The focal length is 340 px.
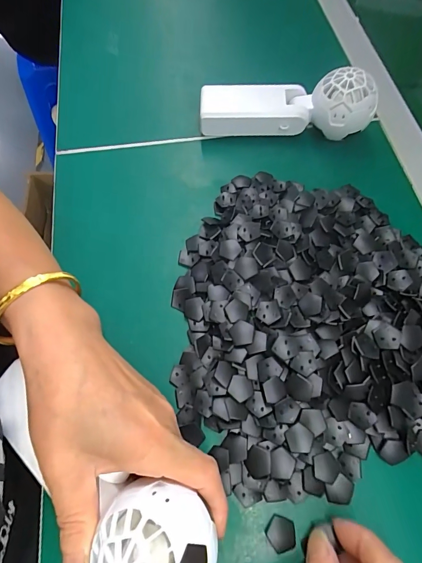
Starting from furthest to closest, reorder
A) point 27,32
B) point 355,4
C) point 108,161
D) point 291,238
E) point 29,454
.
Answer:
point 27,32, point 355,4, point 108,161, point 291,238, point 29,454

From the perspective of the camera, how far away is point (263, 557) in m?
0.212

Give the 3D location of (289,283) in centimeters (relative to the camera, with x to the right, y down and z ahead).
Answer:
(6.5, 0.2, 28.1)

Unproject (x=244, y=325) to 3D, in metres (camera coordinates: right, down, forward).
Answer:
(0.025, 0.033, 0.256)

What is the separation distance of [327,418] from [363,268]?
128 mm

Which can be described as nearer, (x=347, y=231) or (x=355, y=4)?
(x=347, y=231)

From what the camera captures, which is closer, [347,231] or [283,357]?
[283,357]

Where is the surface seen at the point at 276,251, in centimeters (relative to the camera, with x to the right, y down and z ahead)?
(5.5, -2.5, 28.5)

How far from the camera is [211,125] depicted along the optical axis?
0.342 meters

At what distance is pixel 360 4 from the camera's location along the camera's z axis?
56.0cm

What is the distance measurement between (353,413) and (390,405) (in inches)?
1.00

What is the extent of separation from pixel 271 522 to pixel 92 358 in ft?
0.512

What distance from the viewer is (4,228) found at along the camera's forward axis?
23.9 cm

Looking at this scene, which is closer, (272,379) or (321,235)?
(272,379)

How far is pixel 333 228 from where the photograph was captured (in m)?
0.300

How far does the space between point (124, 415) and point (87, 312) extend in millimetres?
73

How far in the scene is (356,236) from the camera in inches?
11.88

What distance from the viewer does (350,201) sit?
1.048 ft

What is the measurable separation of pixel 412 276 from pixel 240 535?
235 mm

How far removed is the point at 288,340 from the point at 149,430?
12.1 centimetres

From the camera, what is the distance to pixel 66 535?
169 millimetres

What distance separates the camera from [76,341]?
194mm

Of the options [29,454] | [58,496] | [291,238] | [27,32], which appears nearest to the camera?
[58,496]
